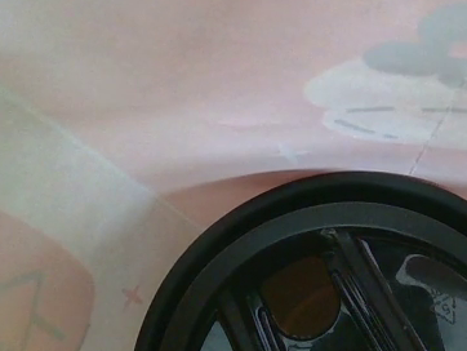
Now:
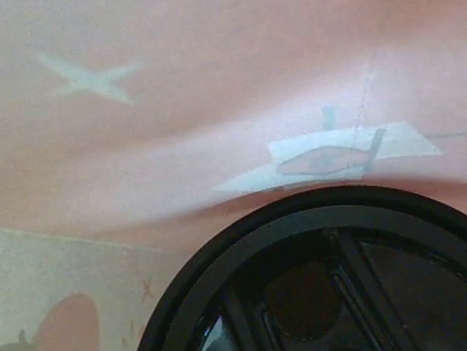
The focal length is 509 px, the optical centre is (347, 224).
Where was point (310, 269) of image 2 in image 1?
moved
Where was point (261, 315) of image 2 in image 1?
moved
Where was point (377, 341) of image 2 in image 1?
moved
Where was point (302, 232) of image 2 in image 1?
moved
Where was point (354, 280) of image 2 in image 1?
moved
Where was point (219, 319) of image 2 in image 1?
moved
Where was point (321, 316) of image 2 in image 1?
moved
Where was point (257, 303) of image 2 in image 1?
moved
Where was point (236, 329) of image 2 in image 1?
moved
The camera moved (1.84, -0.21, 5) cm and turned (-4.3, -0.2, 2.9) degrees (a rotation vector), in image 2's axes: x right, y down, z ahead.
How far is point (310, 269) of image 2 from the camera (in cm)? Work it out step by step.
In image 1: it moved, so can't triangulate
Depth ≈ 9.0 cm
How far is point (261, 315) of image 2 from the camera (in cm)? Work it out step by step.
In image 1: it moved, so can't triangulate
Depth ≈ 8.8 cm
